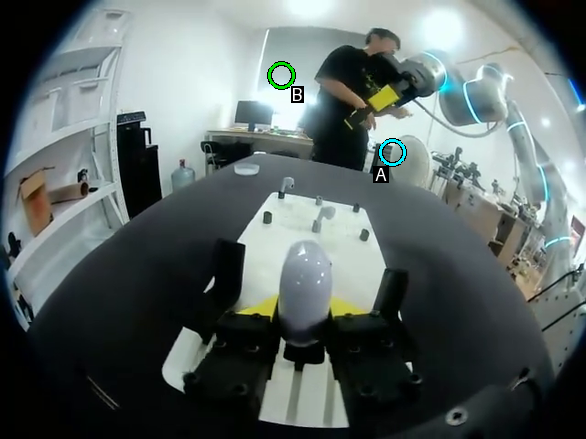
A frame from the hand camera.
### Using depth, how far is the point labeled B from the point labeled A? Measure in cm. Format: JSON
{"estimate_cm": 212.9}

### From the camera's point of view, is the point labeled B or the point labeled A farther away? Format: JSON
{"estimate": "point labeled B"}

